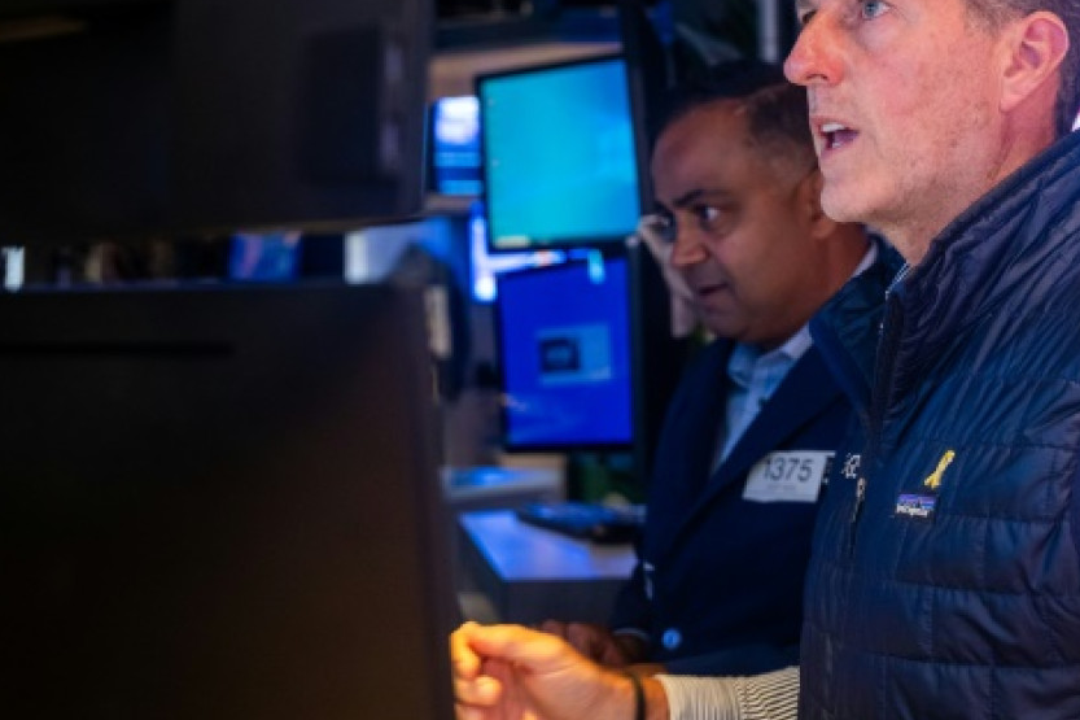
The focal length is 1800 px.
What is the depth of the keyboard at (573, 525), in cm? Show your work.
Edges: (519, 515), (643, 520)
True span ≈ 28.9 cm
Apparent span = √((643 - 519)² + (520 - 515)²) = 124 px
Depth = focal length × true span / apparent span = 1800 × 28.9 / 124 = 419.5 cm
